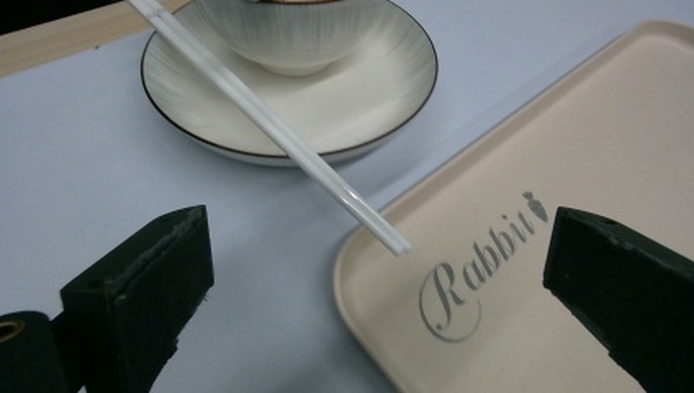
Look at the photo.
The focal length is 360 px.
[INFO] which farther the surface at x=522, y=89 or the tray @ x=524, y=271: the surface at x=522, y=89
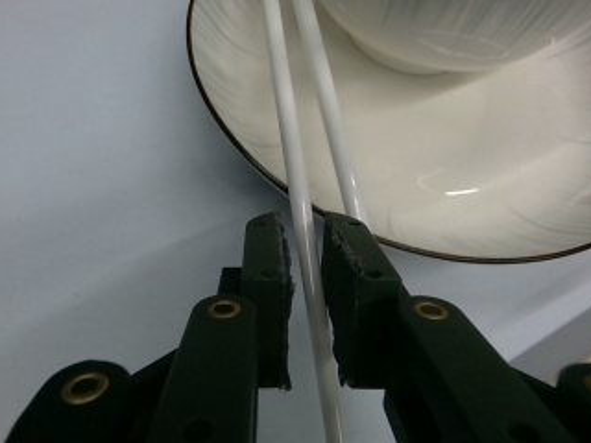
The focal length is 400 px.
[INFO] which farther the surface at x=418, y=211 or the surface at x=457, y=329: the surface at x=418, y=211
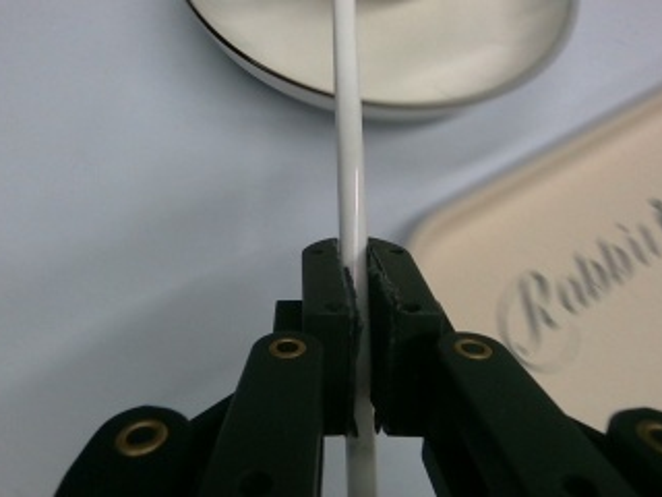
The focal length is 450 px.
[INFO] which farther the thin white stick @ x=350, y=164 or the surface at x=654, y=264: the surface at x=654, y=264
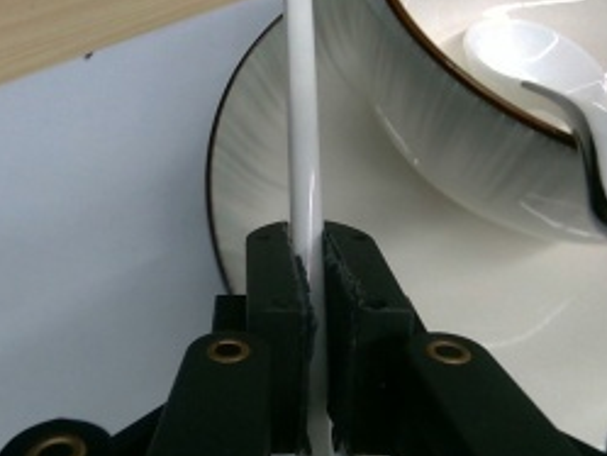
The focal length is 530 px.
[INFO] which farther the thin white chopstick @ x=303, y=125 or the white spoon @ x=596, y=149: the thin white chopstick
